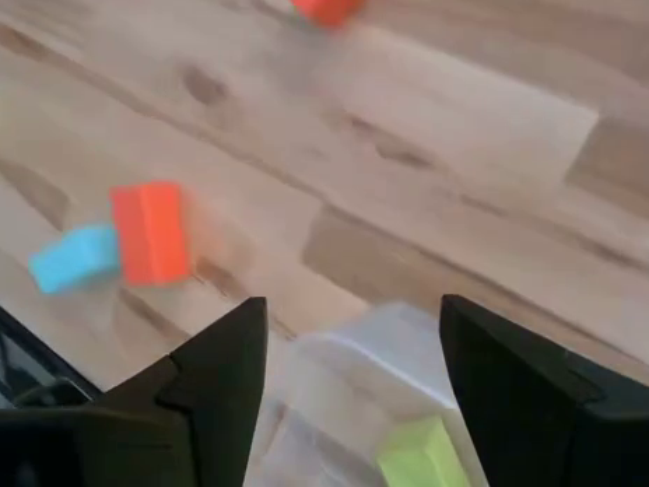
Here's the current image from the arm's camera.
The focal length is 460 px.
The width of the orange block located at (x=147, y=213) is 1.5 inches.
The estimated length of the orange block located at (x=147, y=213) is 2.4 inches.
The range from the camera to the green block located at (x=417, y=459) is 8.4 inches.
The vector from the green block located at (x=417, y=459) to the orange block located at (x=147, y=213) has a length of 7.9 inches.
